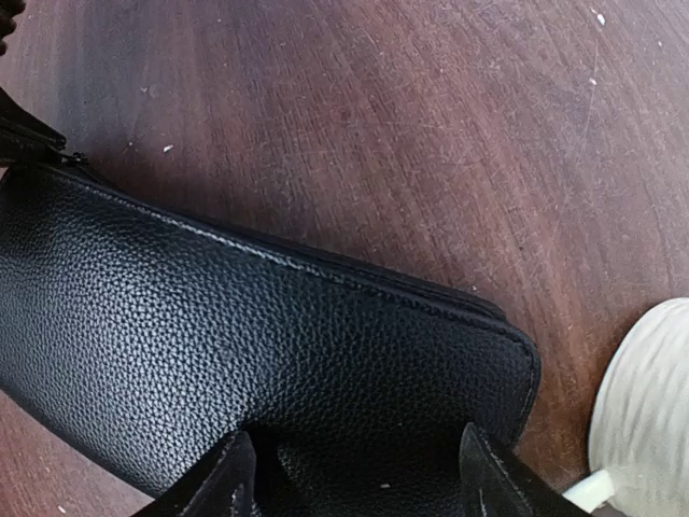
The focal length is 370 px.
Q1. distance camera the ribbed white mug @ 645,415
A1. 88 mm

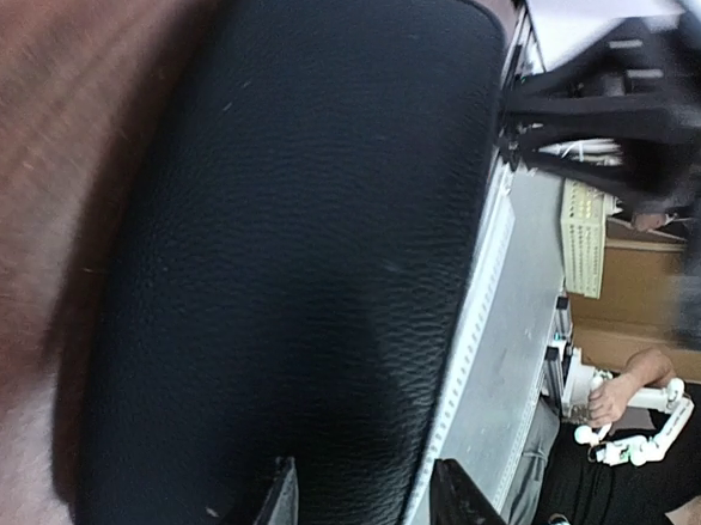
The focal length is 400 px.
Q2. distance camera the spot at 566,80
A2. 151 mm

